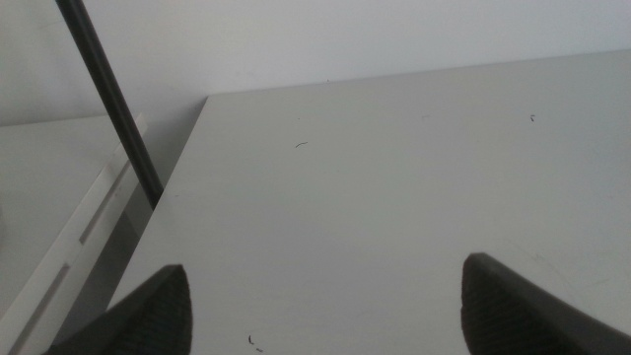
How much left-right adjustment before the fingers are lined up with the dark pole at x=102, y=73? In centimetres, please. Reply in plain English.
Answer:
Compared with the fingertips, the dark pole at x=102, y=73 sits off to the side by 19.4 centimetres left.
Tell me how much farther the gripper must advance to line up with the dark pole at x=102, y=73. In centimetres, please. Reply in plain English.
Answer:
The along-axis distance from the fingertips to the dark pole at x=102, y=73 works out to 30.7 centimetres.
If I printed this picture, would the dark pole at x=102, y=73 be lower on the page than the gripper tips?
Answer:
No.
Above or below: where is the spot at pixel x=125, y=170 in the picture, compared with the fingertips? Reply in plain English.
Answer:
The spot at pixel x=125, y=170 appears above the fingertips in the picture.
